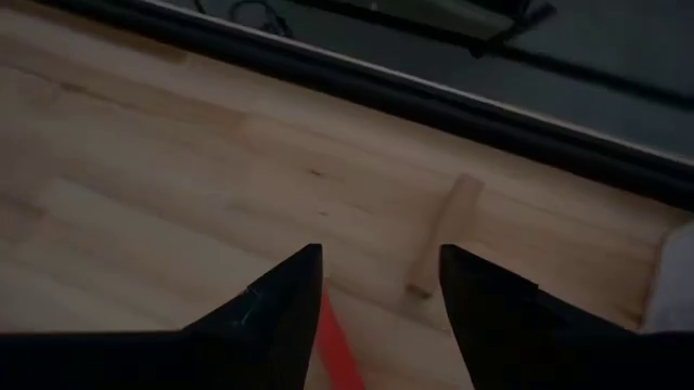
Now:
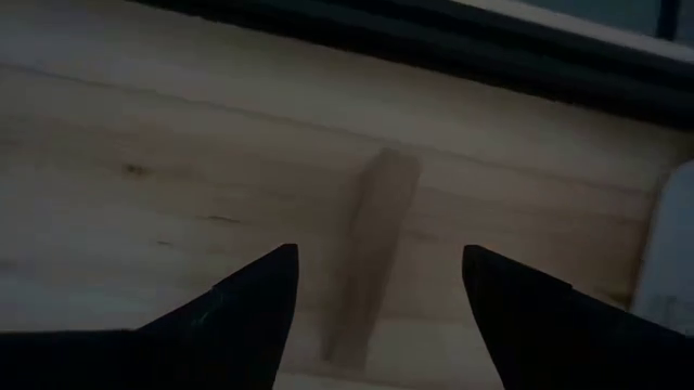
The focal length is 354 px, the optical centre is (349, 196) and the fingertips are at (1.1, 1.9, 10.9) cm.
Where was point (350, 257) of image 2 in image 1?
[428, 242]
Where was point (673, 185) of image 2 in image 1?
[672, 242]
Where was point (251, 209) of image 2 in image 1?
[375, 205]
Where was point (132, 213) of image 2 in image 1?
[310, 196]
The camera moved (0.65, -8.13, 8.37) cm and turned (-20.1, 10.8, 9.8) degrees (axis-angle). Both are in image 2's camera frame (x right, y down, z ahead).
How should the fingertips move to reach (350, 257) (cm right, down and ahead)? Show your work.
Same point in image 1: (428, 242)
Lens distortion: small
With the camera's turn undone = (428, 242) rotated by (20.1, -10.8, -9.8) degrees = (356, 108)
Disparity in y = 108 - 257 = -149 px
Pixels from centre = 108 - 196 = -88 px
Depth = (focal length × move down - pixels from centre × move ahead) / disparity = (354 × (-8.13) - (-88) × 8.37) / (-149) = (-2878.02 - (-736.56)) / (-149) = -2141.46 / (-149) = 14.4 cm
Right of the camera = (x - centre x) × depth / focal length = (350 - 349) × 14.4 / 354 = 0.0 cm
Down from the camera = (y - centre y) × depth / focal length = (257 - 196) × 14.4 / 354 = 2.5 cm
From the fingertips = (right, down, depth) - fingertips = (0.0, 2.5, 14.4) - (1.1, 1.9, 10.9) = (-1.1, 0.6, 3.5) cm
Between the fingers? no
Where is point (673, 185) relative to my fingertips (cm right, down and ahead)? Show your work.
Same point in image 1: (672, 242)
Lens distortion: small
With the camera's turn undone = (672, 242) rotated by (20.1, -10.8, -9.8) degrees = (569, 73)
Disparity in y = 73 - 185 = -112 px
Pixels from centre = 73 - 196 = -123 px
Depth = (focal length × move down - pixels from centre × move ahead) / disparity = (354 × (-8.13) - (-123) × 8.37) / (-112) = (-2878.02 - (-1029.51)) / (-112) = -1848.51 / (-112) = 16.5 cm
Right of the camera ≈ 15.3 cm
Down from the camera ≈ -0.5 cm
From the fingertips = (right, down, depth) - fingertips = (15.3, -0.5, 16.5) - (1.1, 1.9, 10.9) = (14.2, -2.4, 5.6) cm
Between the fingers? no
